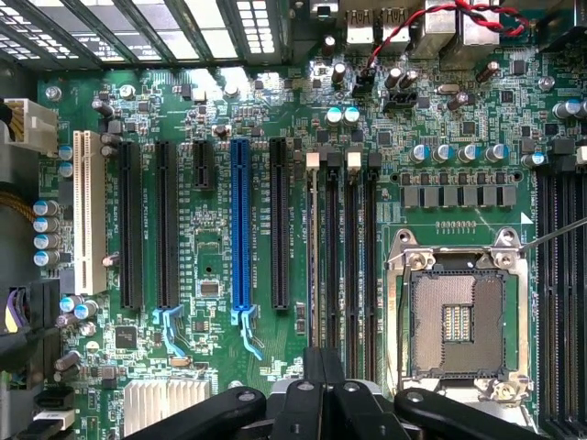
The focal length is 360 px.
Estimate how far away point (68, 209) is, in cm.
20.1
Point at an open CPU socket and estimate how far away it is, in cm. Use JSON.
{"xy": [456, 316], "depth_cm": 19.5}
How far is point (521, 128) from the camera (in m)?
0.195
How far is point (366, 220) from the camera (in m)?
0.197
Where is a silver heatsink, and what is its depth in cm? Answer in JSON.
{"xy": [163, 403], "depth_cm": 19.3}
